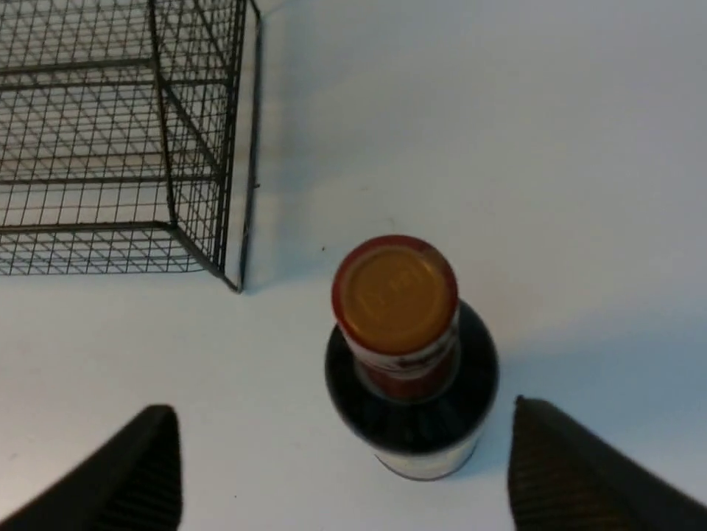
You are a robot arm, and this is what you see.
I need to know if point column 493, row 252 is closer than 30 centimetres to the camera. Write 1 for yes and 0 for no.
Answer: 0
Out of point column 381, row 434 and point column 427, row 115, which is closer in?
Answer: point column 381, row 434
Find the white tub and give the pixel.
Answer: White tub not visible
